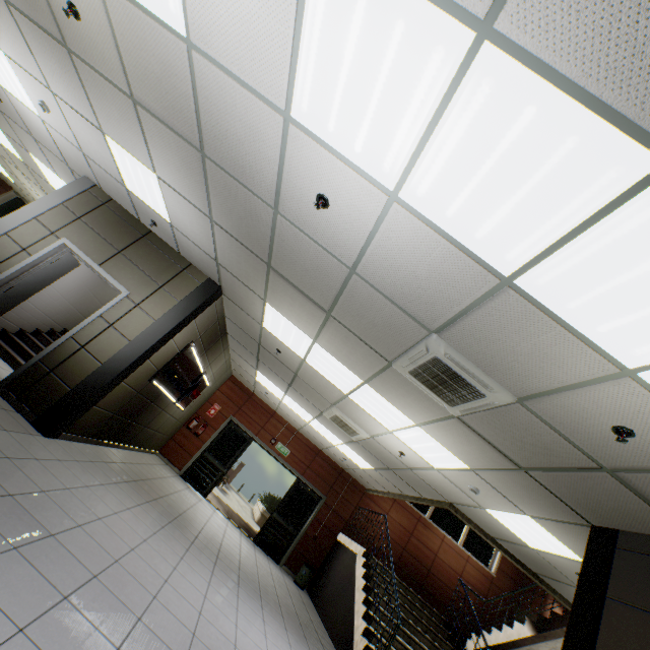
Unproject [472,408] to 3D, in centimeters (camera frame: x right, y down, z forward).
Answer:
(162, 92, 355)

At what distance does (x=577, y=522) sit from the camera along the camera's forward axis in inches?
157

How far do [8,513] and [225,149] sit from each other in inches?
140

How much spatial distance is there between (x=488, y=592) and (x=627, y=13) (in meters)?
14.2

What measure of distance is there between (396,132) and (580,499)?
4.22 metres

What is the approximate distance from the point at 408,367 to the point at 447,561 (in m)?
10.4

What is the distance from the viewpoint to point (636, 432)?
2490mm

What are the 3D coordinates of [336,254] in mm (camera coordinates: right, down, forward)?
(115, -698, 3213)

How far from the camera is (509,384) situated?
9.82 ft

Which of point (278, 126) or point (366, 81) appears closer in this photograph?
point (366, 81)

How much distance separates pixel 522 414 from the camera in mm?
3184

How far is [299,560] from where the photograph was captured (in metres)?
9.73

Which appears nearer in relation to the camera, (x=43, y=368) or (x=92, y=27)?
(x=92, y=27)

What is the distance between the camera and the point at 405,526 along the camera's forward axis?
10750 millimetres

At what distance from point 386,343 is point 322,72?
8.62 ft

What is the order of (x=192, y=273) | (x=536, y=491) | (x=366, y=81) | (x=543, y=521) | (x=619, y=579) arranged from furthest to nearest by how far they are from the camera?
(x=192, y=273) → (x=543, y=521) → (x=536, y=491) → (x=619, y=579) → (x=366, y=81)

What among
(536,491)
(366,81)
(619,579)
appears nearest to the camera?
(366,81)

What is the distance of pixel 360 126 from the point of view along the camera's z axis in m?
2.13

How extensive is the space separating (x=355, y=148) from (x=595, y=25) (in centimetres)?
131

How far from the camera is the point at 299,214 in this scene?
3141 millimetres

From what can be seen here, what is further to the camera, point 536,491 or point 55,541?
point 536,491

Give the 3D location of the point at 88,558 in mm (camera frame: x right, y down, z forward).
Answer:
(-2055, 2028, 2828)

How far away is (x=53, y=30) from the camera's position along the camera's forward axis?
138 inches
